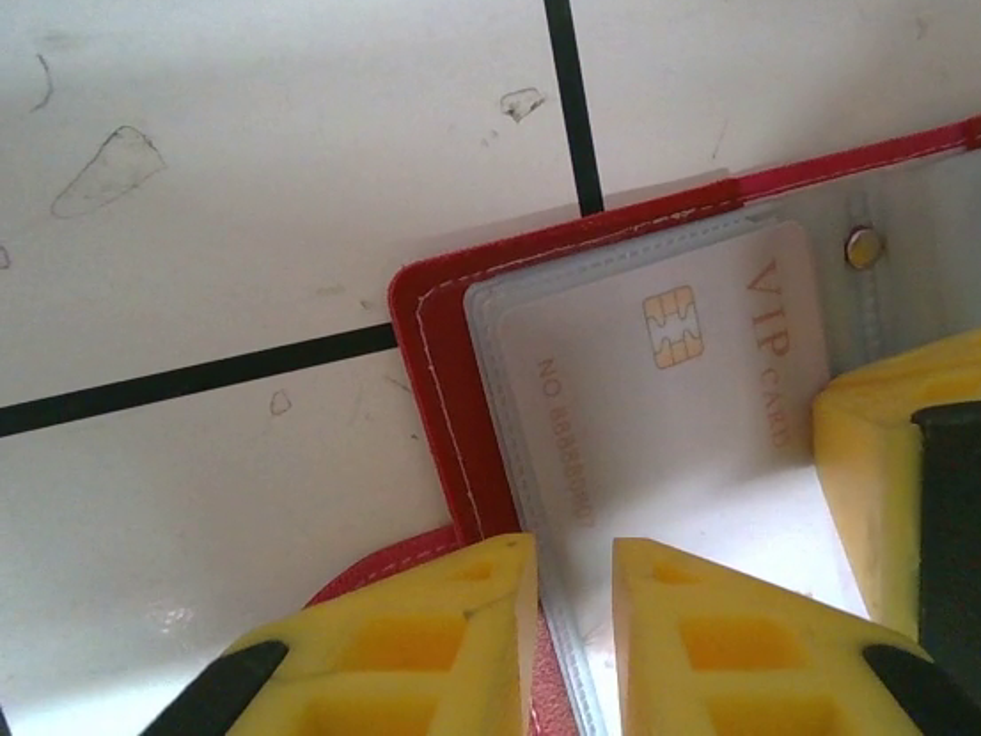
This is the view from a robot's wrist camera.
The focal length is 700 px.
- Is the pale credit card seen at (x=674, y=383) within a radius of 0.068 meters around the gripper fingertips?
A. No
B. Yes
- B.
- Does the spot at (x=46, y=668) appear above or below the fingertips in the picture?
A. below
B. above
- A.
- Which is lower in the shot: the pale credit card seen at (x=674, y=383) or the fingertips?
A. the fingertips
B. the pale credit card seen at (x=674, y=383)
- A.
